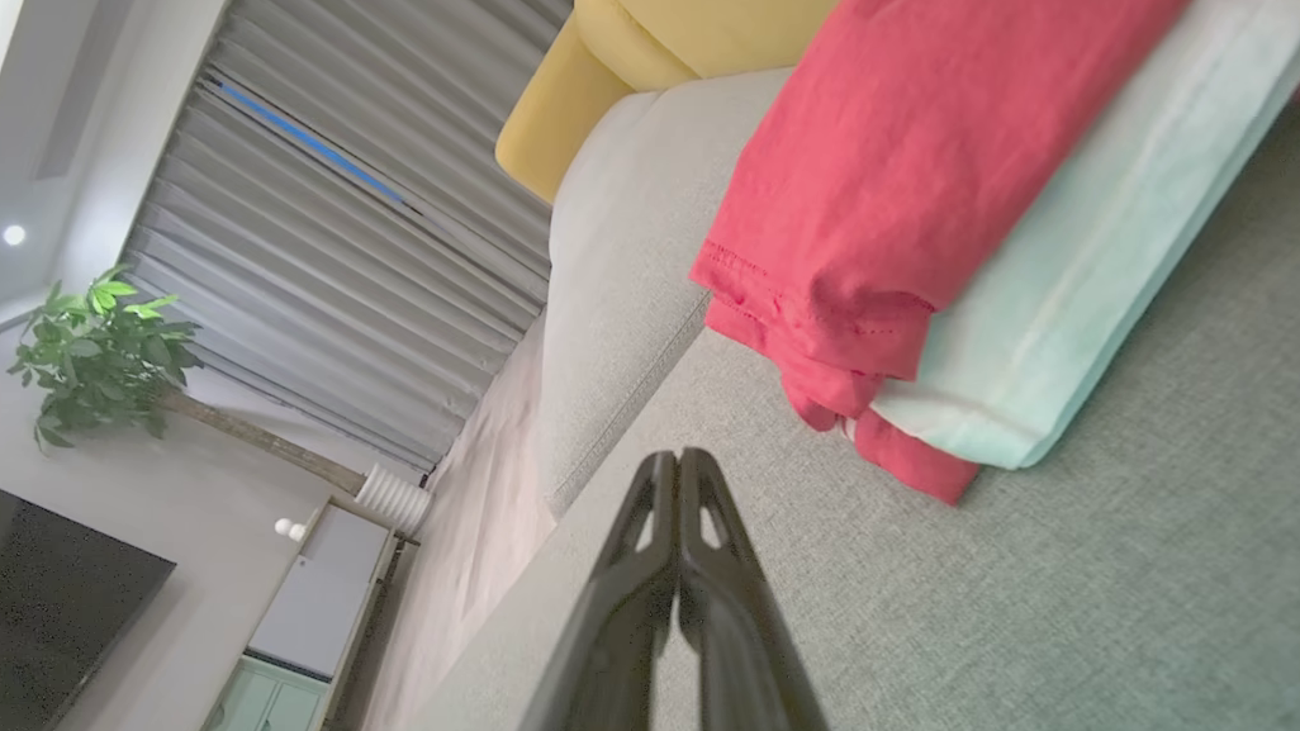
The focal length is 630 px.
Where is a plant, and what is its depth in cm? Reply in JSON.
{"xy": [104, 355], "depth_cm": 265.7}
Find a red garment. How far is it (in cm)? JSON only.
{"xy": [1005, 13], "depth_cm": 16.2}
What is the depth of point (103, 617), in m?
2.172
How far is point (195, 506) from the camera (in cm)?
287.9
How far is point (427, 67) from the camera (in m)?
3.127
